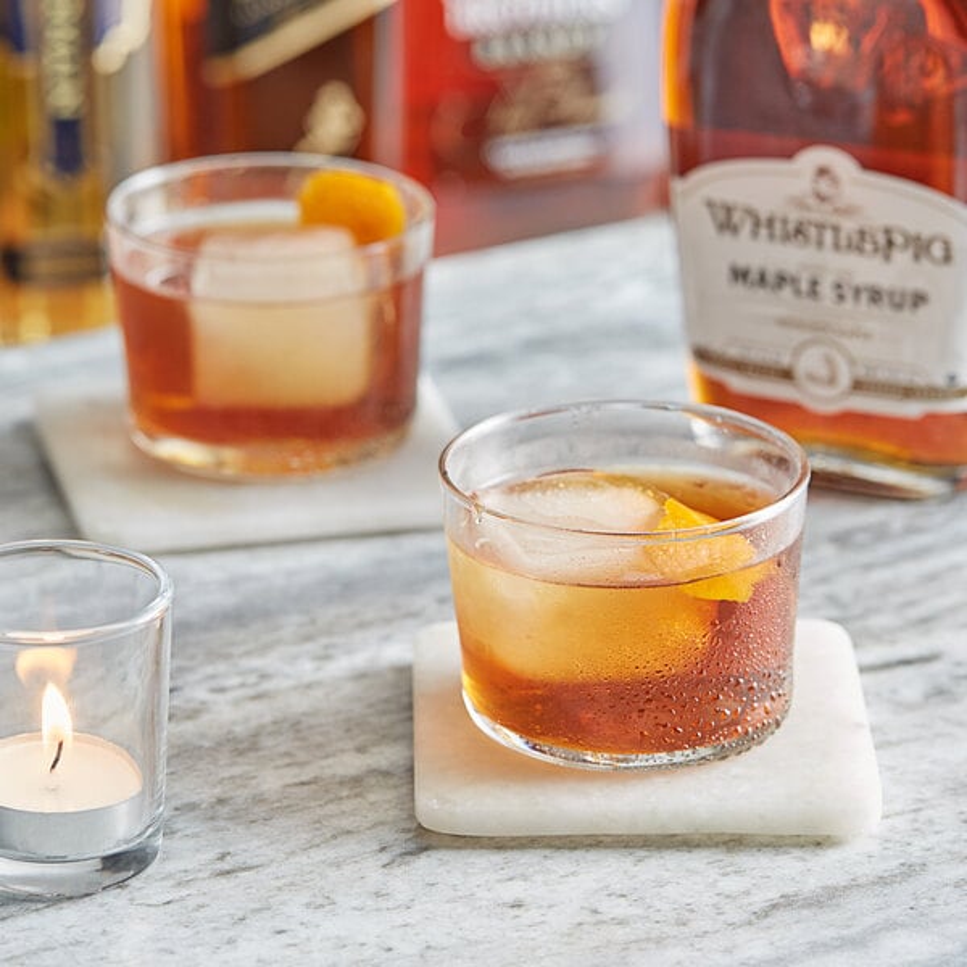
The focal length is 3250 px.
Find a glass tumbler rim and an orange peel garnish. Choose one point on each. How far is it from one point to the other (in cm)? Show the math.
Glass tumbler rim: at (637, 405), depth: about 77.8 cm
Orange peel garnish: at (706, 558), depth: about 71.0 cm
Gap across the image: about 3.7 cm
Depth gap = 77.8 - 71.0 = 6.8 cm
Total distance = sqrt(gap across the image^2 + depth gap^2) = sqrt(3.7^2 + 6.8^2) = 7.7 cm
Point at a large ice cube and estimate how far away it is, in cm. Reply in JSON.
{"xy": [581, 524], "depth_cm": 73.1}
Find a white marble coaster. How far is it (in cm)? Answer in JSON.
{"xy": [668, 798], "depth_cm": 71.5}
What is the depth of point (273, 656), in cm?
80.4
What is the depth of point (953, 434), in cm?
88.3
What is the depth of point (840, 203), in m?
0.87
